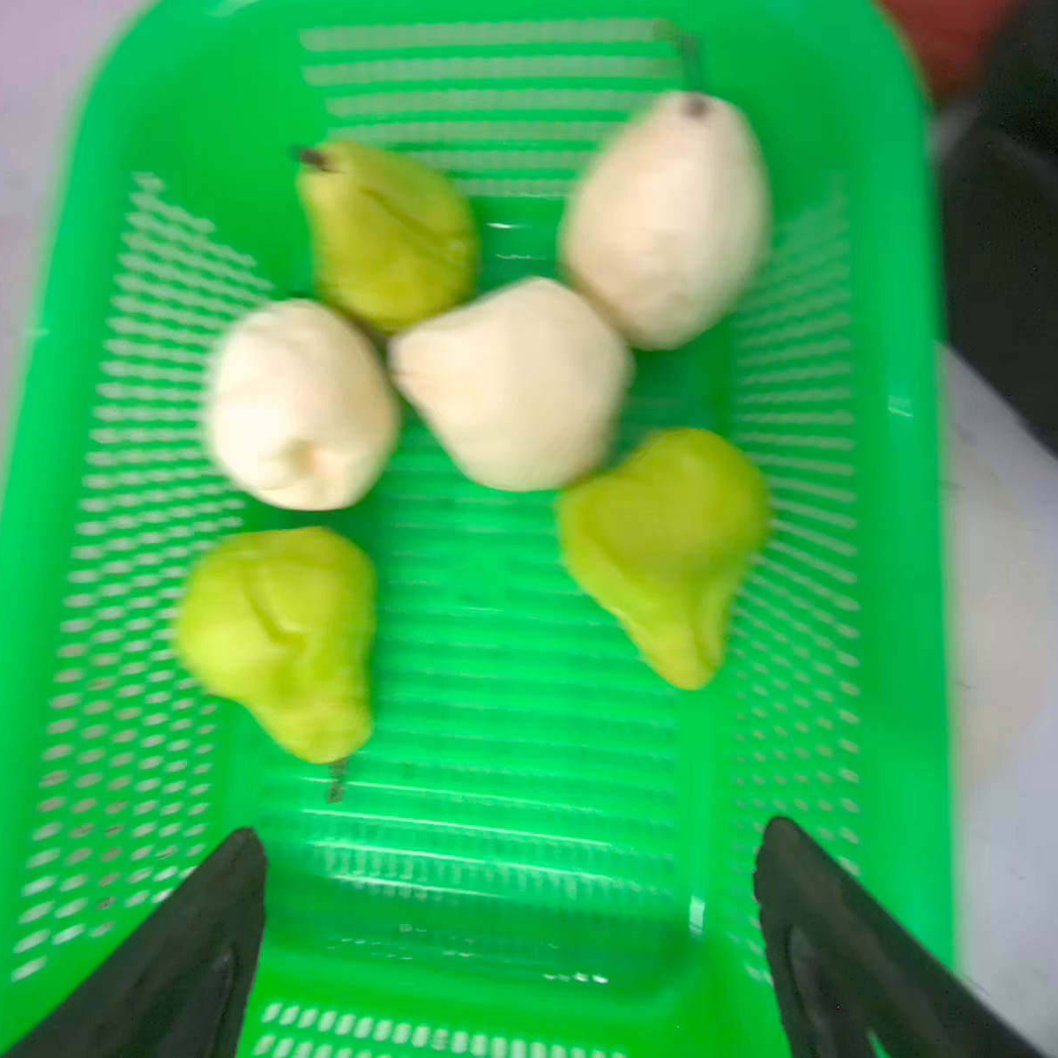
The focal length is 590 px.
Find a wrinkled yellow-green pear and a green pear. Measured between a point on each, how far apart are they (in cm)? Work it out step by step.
Wrinkled yellow-green pear: at (279, 600), depth ≈ 20.6 cm
Green pear: at (666, 523), depth ≈ 19.1 cm
Difference in the image plane ≈ 13.3 cm
Depth difference = 20.6 - 19.1 = 1.5 cm
Total distance = √(difference in the image plane² + depth difference²) = √(13.3² + 1.5²) = 13.4 cm
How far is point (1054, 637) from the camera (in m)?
0.233
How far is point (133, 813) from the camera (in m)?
0.209
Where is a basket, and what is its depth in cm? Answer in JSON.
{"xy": [514, 897], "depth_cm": 23.9}
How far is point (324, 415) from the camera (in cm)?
20.5
